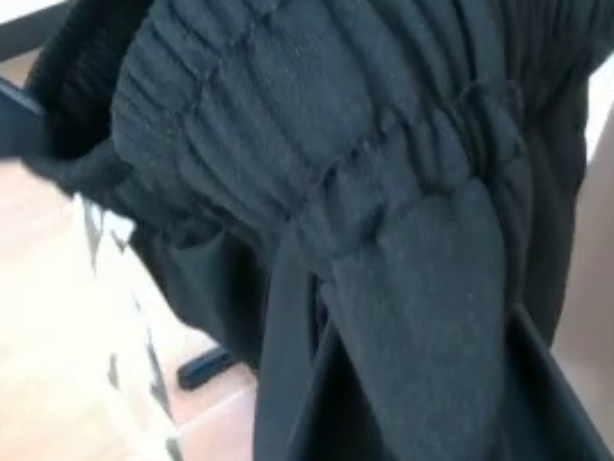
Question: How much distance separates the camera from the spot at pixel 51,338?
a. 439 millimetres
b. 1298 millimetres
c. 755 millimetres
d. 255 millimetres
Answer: b

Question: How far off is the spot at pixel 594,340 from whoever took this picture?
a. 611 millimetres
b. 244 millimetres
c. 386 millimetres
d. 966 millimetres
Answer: d

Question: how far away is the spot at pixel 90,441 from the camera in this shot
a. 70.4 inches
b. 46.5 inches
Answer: b

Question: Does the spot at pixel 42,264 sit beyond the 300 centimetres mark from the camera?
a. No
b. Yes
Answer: a

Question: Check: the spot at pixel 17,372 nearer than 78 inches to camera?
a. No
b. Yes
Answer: b

